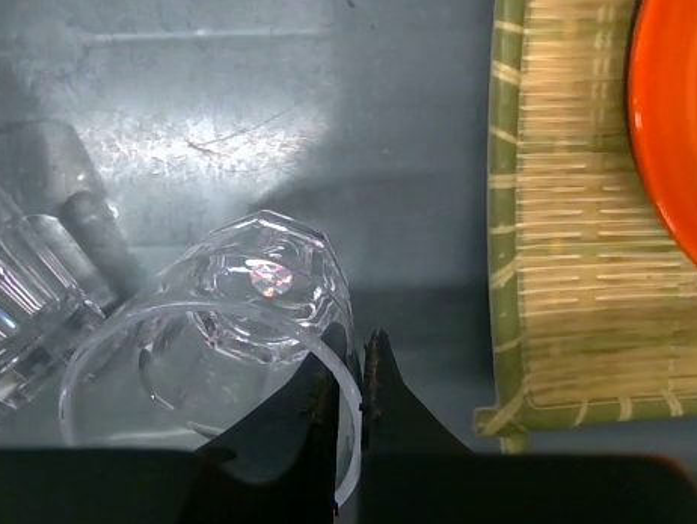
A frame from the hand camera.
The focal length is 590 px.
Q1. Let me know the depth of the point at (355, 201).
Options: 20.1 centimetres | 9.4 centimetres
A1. 20.1 centimetres

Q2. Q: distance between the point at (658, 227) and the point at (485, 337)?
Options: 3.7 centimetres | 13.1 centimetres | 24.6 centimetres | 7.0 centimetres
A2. 7.0 centimetres

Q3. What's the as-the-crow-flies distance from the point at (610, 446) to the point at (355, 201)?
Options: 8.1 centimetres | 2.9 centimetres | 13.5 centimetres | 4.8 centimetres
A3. 13.5 centimetres

